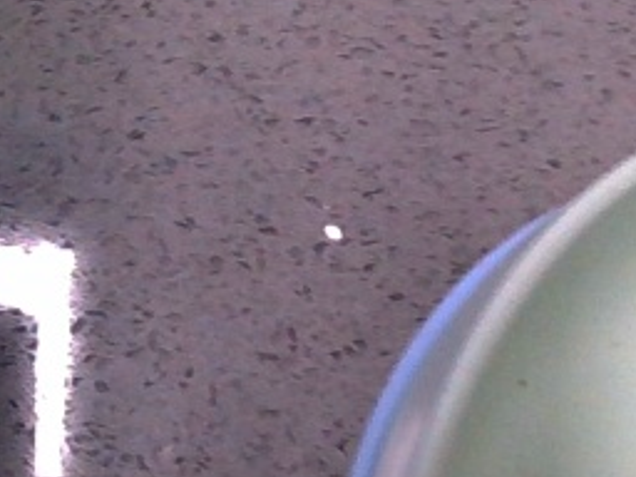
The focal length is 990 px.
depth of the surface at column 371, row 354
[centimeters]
19 centimeters
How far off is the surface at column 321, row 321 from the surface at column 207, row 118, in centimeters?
5 centimeters
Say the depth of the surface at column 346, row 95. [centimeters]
21 centimeters
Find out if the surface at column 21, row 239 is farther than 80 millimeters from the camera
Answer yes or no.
Yes
